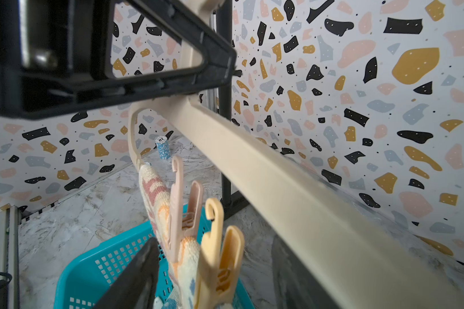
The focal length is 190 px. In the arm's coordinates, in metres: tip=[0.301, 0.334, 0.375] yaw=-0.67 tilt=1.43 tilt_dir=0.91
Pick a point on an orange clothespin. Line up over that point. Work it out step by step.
Orange clothespin: at (218, 270)
Spot straight below the gripper: (216, 246)
Gap right in the image ≈ 0.000 m
Gap up in the image ≈ -0.009 m
Image right, in the arm's axes = (cos(yaw), sin(yaw)) = (cos(-0.67), sin(-0.67)) = (0.784, -0.621)
Image up, in the arm's axes = (-sin(yaw), cos(yaw)) = (0.621, 0.784)
Move = gap right * image right + gap up * image up = 0.000 * (0.784, -0.621) + (-0.009) * (0.621, 0.784) = (-0.006, -0.007) m
New position = tip + move = (0.301, 0.334) + (-0.006, -0.007) = (0.295, 0.327) m
Distance to move = sqrt((-0.006)^2 + (-0.007)^2) = 0.009 m
Lined up to begin with (within 0.02 m)? 0.009 < 0.02, so yes
